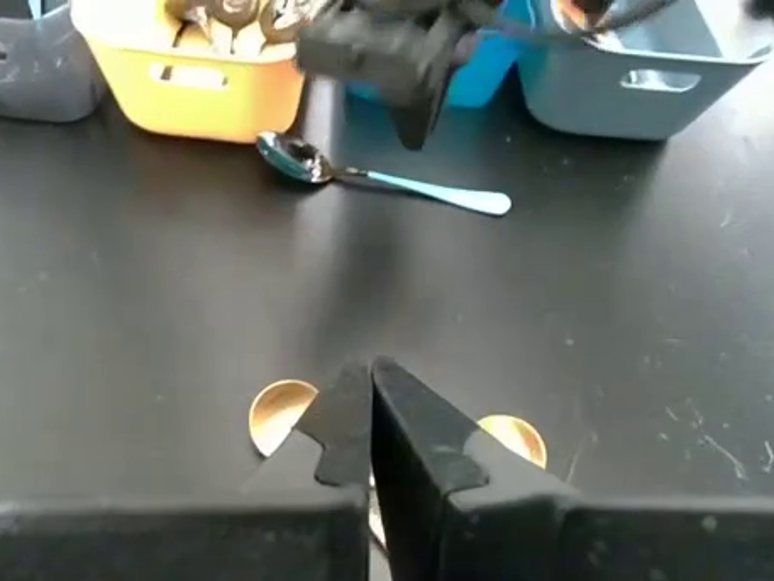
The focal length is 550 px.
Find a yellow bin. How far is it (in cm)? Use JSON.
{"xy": [195, 92], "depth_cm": 33.3}
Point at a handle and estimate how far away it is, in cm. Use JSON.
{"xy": [488, 202], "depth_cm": 36.8}
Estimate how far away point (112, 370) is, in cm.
29.4
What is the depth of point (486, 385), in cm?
30.1
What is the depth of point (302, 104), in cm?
40.9
